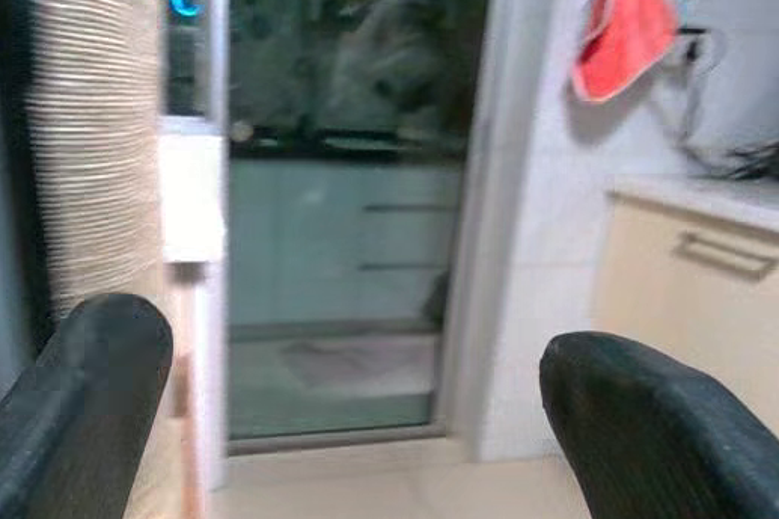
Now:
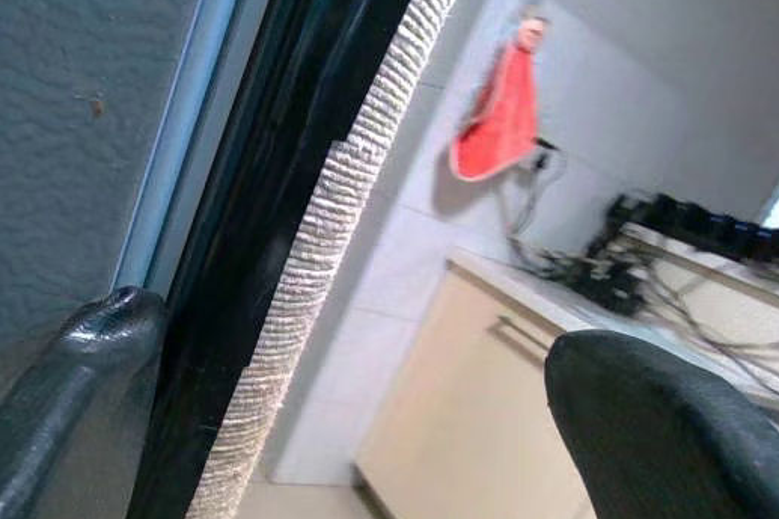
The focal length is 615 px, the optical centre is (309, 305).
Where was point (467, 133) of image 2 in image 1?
[587, 52]
